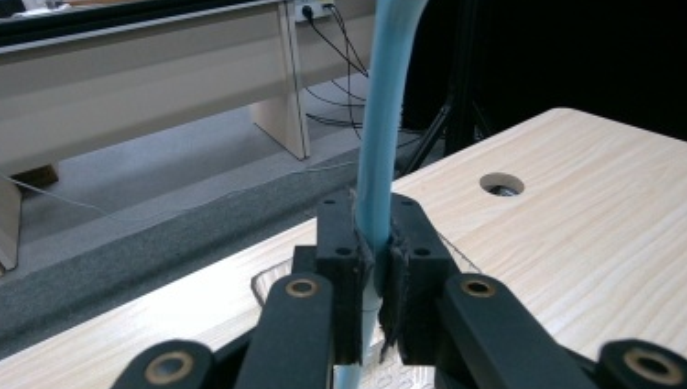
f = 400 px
In the depth comparison of the spot at (151, 55) and the spoon at (381, 114), the closer one is the spoon at (381, 114).
The photo places the spot at (248, 107) at a depth of 2.30m.
The direct distance between the spot at (140, 88) and the spoon at (381, 114) works out to 1.49m.
Measured from the camera, the farther of the spot at (259, 77) and the spot at (576, 244) is the spot at (259, 77).
The camera sees the spot at (167, 164) at a depth of 1.91m.
The distance of the spot at (248, 107) from the spot at (167, 164) is about 0.61m.
The vector from the spot at (576, 244) to the spot at (167, 166) has a length of 1.87m.
